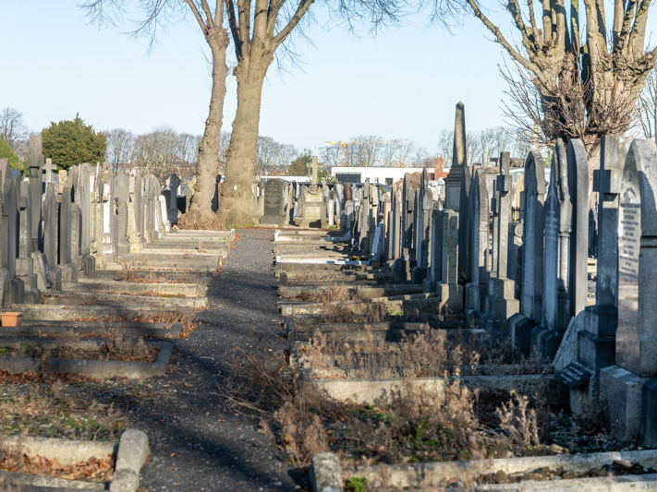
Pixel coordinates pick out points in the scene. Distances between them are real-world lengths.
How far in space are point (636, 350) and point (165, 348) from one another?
4424 mm

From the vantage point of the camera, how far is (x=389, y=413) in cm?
554

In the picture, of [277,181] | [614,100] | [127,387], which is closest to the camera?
[127,387]

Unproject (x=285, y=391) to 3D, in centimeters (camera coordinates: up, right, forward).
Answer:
(-113, -34, 583)

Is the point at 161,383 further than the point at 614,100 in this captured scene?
No

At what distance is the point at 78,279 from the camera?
12455 mm

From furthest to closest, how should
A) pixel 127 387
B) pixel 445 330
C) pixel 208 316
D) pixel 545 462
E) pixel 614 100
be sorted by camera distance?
pixel 614 100
pixel 208 316
pixel 445 330
pixel 127 387
pixel 545 462

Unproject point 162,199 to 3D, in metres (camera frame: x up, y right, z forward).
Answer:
(1.45, -5.21, 23.56)

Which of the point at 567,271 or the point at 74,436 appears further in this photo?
the point at 567,271

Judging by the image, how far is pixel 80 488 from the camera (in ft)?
13.1

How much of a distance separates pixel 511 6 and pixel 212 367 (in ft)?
57.4

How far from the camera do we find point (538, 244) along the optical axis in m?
7.38

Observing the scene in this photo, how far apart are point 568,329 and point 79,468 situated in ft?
13.0

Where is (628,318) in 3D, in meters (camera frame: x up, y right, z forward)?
(-0.49, 2.04, 5.15)

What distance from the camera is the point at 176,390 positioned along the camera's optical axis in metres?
6.28

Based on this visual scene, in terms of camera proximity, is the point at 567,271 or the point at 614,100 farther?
the point at 614,100

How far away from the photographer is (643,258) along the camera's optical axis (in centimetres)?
489

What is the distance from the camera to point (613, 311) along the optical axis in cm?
550

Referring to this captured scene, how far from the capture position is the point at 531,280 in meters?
7.43

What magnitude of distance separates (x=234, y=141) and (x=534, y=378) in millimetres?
23225

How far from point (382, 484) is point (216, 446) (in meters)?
1.33

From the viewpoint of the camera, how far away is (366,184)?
21047mm

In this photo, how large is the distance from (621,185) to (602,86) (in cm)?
1364
